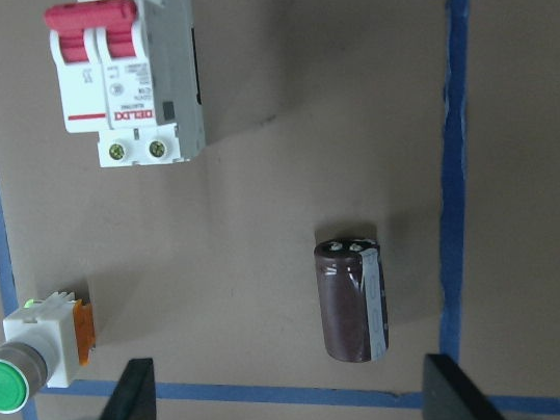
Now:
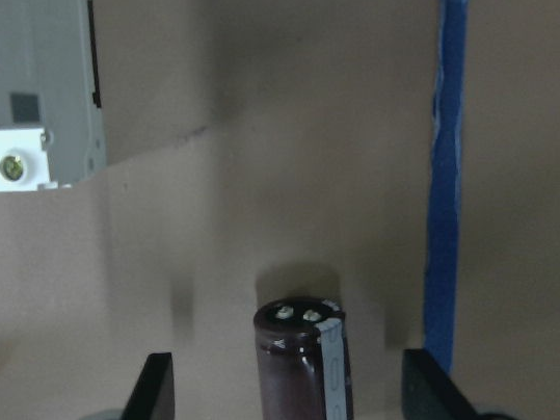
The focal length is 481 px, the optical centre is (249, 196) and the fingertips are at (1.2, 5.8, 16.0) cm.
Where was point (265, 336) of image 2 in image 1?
[322, 261]
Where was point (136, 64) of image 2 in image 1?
[225, 72]
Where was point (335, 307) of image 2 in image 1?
[372, 242]
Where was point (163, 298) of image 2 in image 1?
[246, 240]
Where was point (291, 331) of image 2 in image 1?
[341, 256]
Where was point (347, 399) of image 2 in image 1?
[382, 306]
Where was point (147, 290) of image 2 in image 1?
[235, 235]
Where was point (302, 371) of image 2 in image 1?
[350, 284]
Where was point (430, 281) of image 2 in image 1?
[444, 223]
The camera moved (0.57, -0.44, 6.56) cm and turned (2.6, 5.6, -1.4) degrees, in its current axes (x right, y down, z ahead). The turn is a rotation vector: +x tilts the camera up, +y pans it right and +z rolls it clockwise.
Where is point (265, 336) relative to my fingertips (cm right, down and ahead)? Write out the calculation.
Match in image 1: (322, 261)
Lens distortion: small
With the camera's turn undone = (322, 261) rotated by (-2.6, -5.6, 1.4) degrees = (273, 284)
Parallax in y = 284 − 336 = -52 px
Pixels from centre = 284 − 196 = 88 px
Depth = (focal length × move down − pixels from centre × move ahead) / parallax = (481 × (-0.44) − 88 × 6.56) / (-52) = (-211.64 − 577.28) / (-52) = -788.92 / (-52) = 15.2 cm
Right of the camera = (x − centre x) × depth / focal length = (265 − 249) × 15.2 / 481 = 0.5 cm
Down from the camera = (y − centre y) × depth / focal length = (336 − 196) × 15.2 / 481 = 4.4 cm
Offset = (right, down, depth) − fingertips = (0.5, 4.4, 15.2) − (1.2, 5.8, 16.0) = (-0.7, -1.4, -0.8) cm
Between the fingers? maybe
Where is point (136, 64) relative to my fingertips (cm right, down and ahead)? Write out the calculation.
Match in image 1: (225, 72)
Lens distortion: small
With the camera's turn undone = (225, 72) rotated by (-2.6, -5.6, 1.4) degrees = (181, 93)
Parallax in x = 181 − 136 = 45 px
Pixels from centre = 181 − 249 = -68 px
Depth = (focal length × move right − pixels from centre × move ahead) / parallax = (481 × 0.57 − (-68) × 6.56) / 45 = (274.17 − (-446.08)) / 45 = 720.25 / 45 = 16.0 cm
Right of the camera = (x − centre x) × depth / focal length = (136 − 249) × 16.0 / 481 = -3.8 cm
Down from the camera = (y − centre y) × depth / focal length = (64 − 196) × 16.0 / 481 = -4.4 cm
Offset = (right, down, depth) − fingertips = (-3.8, -4.4, 16.0) − (1.2, 5.8, 16.0) = (-5.0, -10.2, 0.0) cm
Between the fingers? no
